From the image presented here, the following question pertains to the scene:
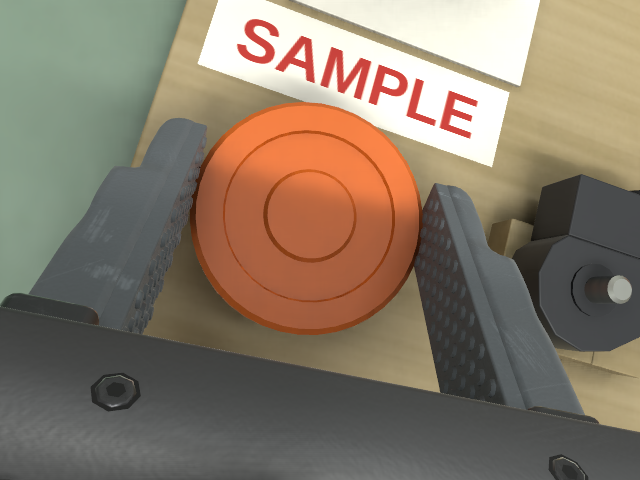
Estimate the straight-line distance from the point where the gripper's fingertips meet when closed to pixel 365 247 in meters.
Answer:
0.021

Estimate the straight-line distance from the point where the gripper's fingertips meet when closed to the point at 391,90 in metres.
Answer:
0.071

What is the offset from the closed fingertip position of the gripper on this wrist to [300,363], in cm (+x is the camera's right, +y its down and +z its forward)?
(-0.5, 5.5, 3.6)

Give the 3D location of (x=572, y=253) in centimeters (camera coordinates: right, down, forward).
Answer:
(7.6, 0.4, 17.4)

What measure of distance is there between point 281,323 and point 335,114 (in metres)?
0.055

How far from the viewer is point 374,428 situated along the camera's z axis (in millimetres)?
63

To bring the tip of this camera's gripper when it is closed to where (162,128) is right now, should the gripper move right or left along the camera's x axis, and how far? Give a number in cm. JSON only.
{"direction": "left", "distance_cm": 3.5}

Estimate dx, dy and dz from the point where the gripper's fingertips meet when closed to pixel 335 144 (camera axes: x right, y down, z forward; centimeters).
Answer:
(0.5, -1.1, -0.3)

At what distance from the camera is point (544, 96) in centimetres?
21.8

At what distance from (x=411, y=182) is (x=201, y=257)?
0.057 m

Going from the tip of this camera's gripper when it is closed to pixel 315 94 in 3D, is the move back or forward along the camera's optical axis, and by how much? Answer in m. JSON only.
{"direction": "forward", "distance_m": 0.047}

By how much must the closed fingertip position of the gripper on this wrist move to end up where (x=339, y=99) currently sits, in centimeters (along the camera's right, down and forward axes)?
(0.8, -3.5, 4.8)

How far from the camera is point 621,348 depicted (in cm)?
19.8

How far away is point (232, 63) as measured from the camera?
0.635ft

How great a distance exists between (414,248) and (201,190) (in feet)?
0.183

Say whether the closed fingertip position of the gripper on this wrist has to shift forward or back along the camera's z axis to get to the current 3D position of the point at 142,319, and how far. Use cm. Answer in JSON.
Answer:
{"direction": "back", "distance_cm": 4.9}

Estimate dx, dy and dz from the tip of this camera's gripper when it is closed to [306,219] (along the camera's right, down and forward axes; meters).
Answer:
(-0.002, 0.009, -0.008)

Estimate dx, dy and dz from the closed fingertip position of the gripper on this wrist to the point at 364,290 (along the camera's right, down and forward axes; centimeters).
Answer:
(1.3, 2.7, -0.7)

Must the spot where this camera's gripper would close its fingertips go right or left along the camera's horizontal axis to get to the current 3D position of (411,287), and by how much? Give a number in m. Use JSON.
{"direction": "right", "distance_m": 0.033}

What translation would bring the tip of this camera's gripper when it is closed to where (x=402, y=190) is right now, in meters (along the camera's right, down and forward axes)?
(0.023, 0.001, -0.002)
